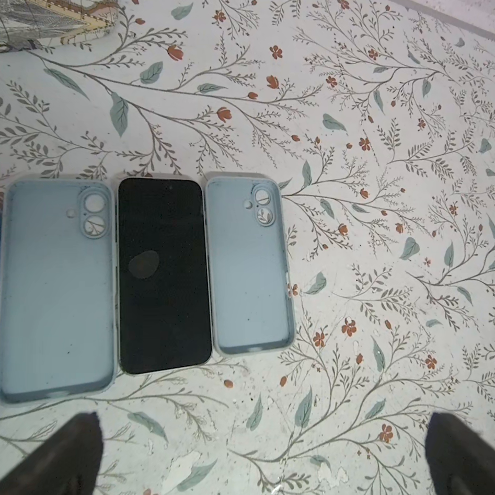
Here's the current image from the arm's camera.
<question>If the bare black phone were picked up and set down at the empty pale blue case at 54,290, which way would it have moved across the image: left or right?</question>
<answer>left</answer>
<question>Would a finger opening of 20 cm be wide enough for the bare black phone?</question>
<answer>yes</answer>
